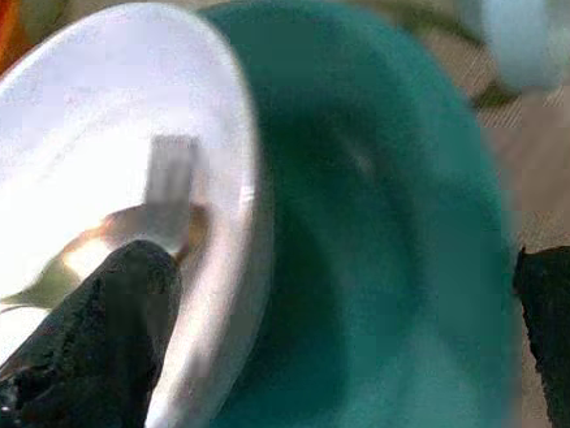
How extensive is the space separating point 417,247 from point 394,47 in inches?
2.26

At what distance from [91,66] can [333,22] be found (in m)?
0.081

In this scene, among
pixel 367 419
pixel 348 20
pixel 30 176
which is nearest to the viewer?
pixel 367 419

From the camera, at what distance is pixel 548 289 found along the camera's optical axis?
3.30 inches

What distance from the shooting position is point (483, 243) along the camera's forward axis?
0.373 feet

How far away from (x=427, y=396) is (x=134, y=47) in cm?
13.2

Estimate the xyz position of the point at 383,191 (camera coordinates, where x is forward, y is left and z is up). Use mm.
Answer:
(144, -27, 6)

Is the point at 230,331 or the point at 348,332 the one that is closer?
the point at 230,331

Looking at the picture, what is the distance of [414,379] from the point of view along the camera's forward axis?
0.116 m

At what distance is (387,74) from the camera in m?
0.143

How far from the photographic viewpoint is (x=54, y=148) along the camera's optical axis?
197mm

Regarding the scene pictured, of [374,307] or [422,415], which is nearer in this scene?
[422,415]

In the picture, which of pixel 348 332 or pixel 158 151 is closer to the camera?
pixel 348 332

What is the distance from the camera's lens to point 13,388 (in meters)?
0.062

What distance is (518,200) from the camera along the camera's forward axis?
140mm

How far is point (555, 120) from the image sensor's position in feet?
0.472

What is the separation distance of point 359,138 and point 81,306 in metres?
0.098

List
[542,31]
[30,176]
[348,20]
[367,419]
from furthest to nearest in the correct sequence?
[30,176], [348,20], [367,419], [542,31]

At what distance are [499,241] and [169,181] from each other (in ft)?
0.313

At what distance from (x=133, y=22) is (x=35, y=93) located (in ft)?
0.165

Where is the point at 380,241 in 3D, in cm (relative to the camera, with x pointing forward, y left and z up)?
(14.2, -2.6, -0.7)

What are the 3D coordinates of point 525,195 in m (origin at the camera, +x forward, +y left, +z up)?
(0.140, -0.065, 0.005)

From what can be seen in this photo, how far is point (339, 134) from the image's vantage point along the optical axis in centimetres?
16.0
